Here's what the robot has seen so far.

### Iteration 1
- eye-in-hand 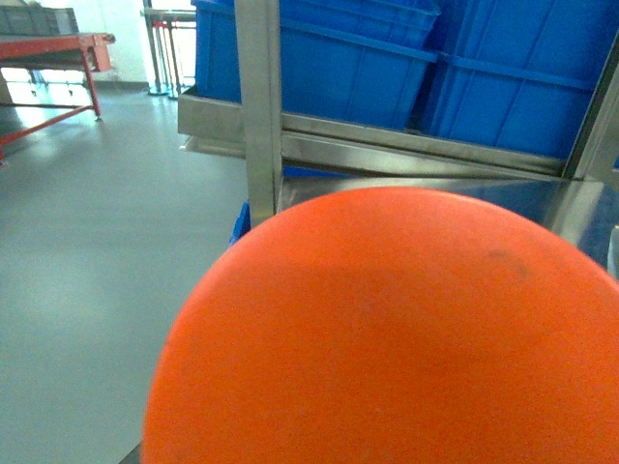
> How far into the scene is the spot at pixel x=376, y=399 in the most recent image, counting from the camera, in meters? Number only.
0.060
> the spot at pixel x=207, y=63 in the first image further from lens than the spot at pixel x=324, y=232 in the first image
Yep

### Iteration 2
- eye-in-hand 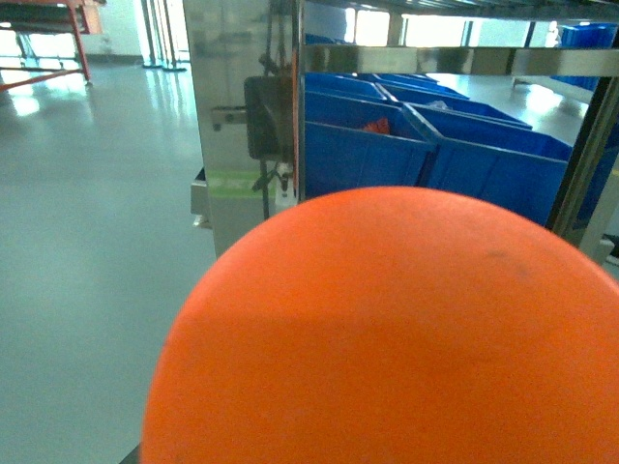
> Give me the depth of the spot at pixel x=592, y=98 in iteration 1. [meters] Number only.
0.693
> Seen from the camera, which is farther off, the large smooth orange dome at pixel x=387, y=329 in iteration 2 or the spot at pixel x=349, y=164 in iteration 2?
spot at pixel x=349, y=164 in iteration 2
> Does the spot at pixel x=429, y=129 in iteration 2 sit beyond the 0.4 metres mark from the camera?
Yep
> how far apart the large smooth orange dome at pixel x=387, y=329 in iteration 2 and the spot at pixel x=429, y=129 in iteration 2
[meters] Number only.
0.874
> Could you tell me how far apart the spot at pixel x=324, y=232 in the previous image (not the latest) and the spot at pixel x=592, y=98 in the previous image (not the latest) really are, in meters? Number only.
0.832
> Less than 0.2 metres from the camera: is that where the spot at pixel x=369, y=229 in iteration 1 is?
Yep
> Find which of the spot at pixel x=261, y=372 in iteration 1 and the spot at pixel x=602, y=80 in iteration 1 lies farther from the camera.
spot at pixel x=602, y=80 in iteration 1
